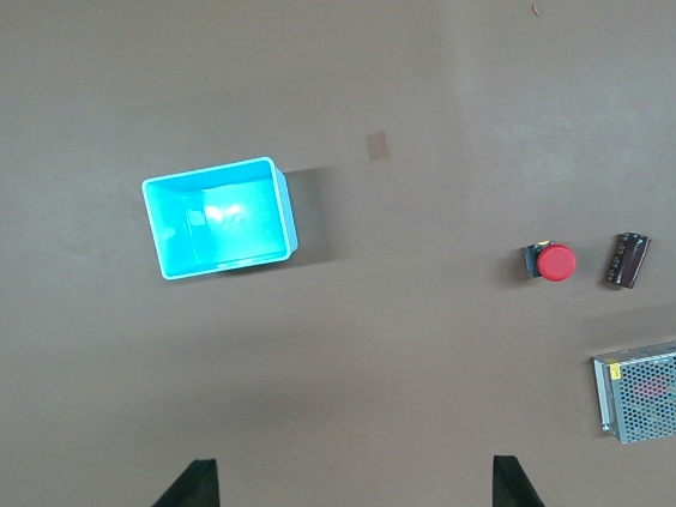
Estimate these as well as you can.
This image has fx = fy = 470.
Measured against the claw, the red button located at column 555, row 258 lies right.
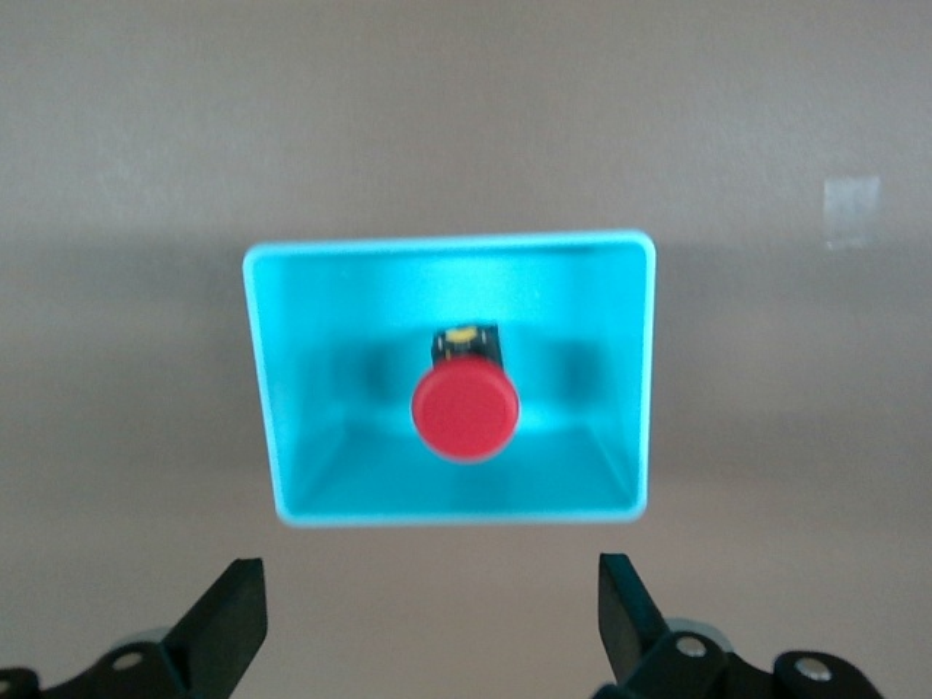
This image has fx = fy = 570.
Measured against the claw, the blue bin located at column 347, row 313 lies left.
